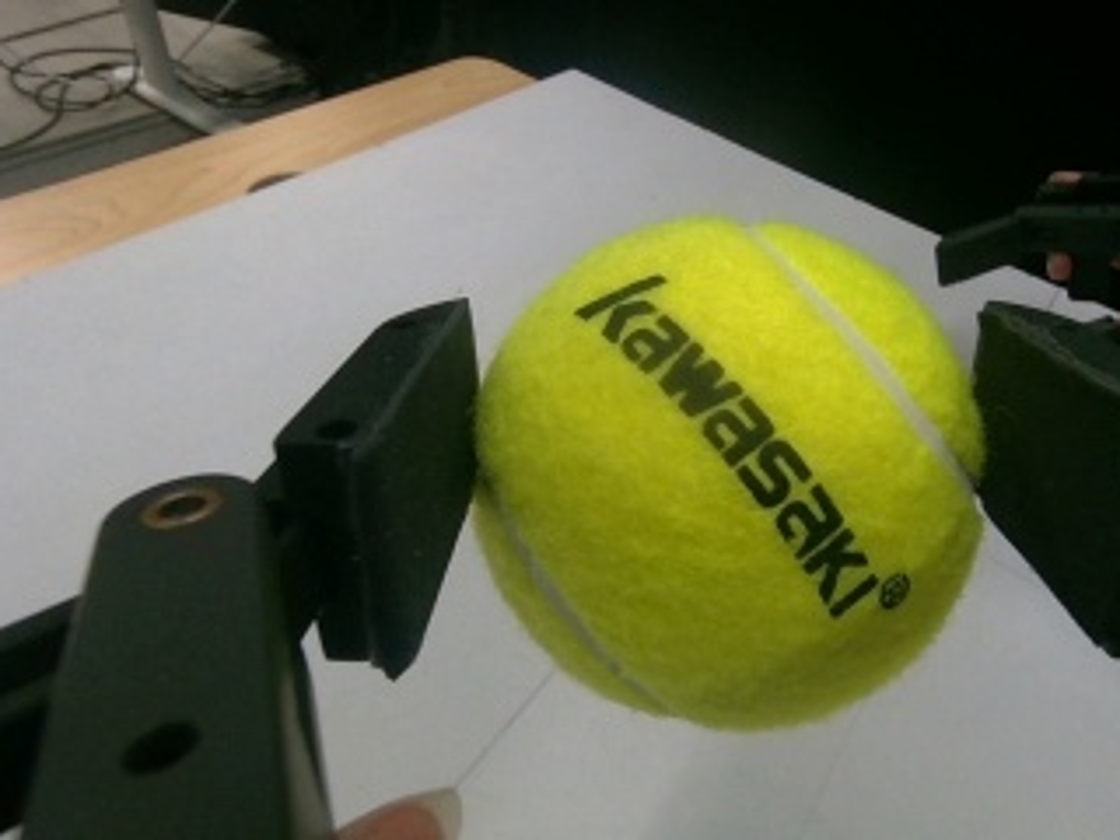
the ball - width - 0.065m.
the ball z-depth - 0.087m.
